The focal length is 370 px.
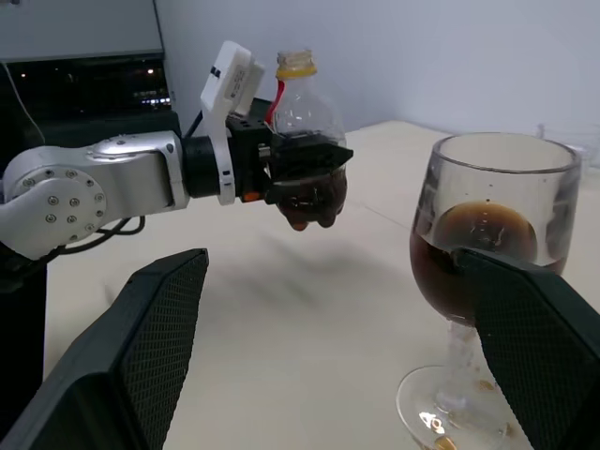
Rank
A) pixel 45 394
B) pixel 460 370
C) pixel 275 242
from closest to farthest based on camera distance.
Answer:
pixel 45 394 < pixel 460 370 < pixel 275 242

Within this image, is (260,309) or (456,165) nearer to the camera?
(456,165)

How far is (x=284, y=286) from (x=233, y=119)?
0.158 metres

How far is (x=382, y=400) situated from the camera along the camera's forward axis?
23.9 cm

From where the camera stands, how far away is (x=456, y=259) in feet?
0.343

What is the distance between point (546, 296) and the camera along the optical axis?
69mm

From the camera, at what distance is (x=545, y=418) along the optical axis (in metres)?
0.068

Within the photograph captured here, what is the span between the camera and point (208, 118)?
10.31 inches

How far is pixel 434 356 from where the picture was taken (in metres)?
0.266

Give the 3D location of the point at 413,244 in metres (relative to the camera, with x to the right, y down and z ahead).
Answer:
(0.058, 0.009, 0.184)

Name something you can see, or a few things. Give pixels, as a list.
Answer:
- clear stemmed wine glass [439, 267]
- rounded clear bottle [302, 117]

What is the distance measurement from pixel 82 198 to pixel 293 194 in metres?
0.153

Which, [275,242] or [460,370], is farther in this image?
[275,242]

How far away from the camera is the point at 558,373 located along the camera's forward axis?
65 mm

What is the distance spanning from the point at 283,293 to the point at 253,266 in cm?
5.6

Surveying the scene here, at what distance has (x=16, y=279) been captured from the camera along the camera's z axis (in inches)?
9.81

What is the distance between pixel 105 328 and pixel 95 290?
0.347 m

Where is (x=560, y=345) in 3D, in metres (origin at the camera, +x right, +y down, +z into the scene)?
(0.046, 0.021, 0.064)
